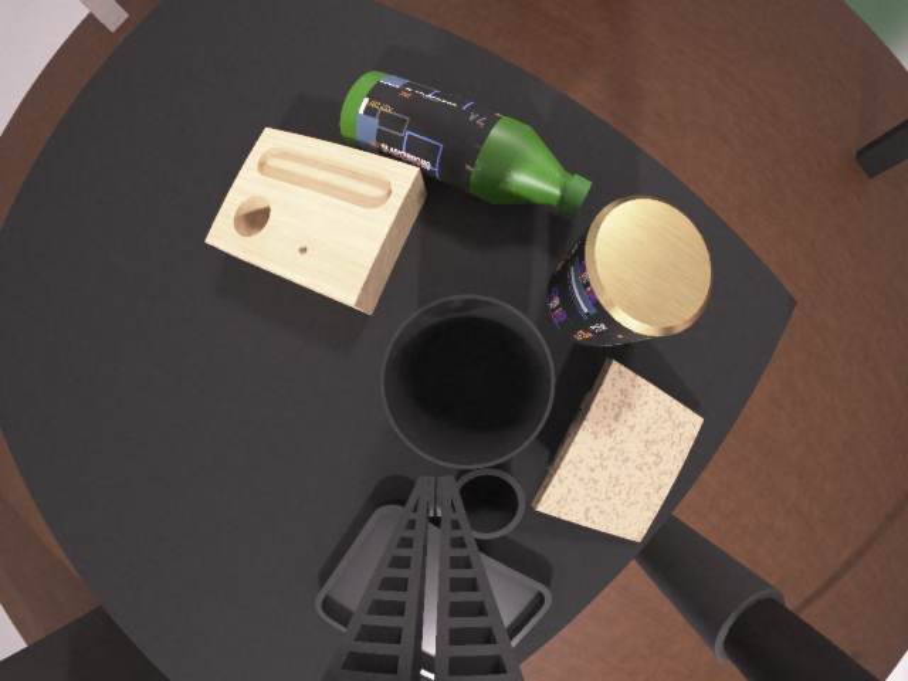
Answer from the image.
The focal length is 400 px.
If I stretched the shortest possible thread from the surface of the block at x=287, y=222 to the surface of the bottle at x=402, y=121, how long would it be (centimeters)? 0.6 cm.
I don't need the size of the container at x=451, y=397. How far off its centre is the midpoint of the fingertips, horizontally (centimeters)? 4.4 cm.
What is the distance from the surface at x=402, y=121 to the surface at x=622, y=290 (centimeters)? 18.2 cm.
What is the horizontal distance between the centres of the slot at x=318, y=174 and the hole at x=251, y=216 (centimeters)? 5.9 cm.
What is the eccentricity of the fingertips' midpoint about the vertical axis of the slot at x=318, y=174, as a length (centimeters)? 20.6 cm.
